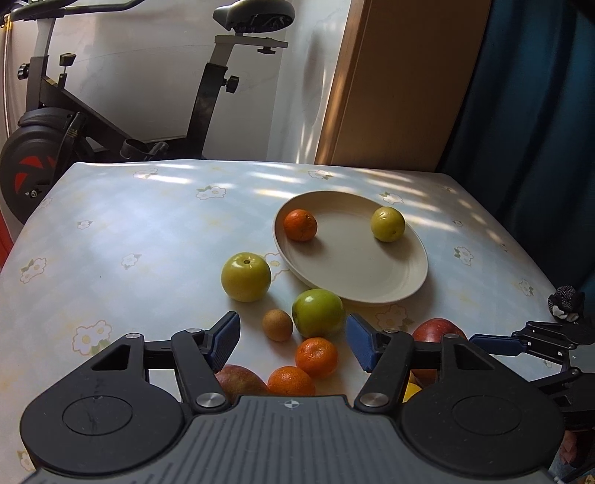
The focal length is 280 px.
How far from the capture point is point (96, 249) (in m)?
0.275

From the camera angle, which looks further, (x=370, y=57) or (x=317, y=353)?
(x=370, y=57)

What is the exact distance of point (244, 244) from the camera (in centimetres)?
32.5

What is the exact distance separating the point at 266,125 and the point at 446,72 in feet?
2.511

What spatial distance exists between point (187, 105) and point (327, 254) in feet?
3.027

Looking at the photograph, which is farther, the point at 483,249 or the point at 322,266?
the point at 483,249

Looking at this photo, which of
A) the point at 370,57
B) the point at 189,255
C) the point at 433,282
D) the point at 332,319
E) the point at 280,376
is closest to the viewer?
the point at 280,376

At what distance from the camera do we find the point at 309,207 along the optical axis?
376 mm

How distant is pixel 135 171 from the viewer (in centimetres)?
41.2

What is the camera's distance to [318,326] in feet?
0.740

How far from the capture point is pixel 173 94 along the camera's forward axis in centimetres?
86.0

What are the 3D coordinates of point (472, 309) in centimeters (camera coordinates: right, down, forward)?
(23.5, 7.6, 30.4)

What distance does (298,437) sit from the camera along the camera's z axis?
48 mm

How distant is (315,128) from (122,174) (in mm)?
454

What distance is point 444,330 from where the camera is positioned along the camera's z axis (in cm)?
20.7

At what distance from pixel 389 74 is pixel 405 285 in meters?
0.414

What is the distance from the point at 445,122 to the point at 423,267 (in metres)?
0.451

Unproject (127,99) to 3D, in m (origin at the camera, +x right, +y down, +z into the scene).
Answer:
(-0.635, -0.581, 0.807)

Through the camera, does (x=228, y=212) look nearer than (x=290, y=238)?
No

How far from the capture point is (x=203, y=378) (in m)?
0.069

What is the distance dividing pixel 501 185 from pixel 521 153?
103mm

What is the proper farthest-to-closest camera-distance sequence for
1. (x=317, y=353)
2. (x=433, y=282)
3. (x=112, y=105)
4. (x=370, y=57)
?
(x=112, y=105) → (x=370, y=57) → (x=433, y=282) → (x=317, y=353)

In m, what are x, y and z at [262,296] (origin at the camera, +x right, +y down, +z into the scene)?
(-0.029, 0.043, 0.259)
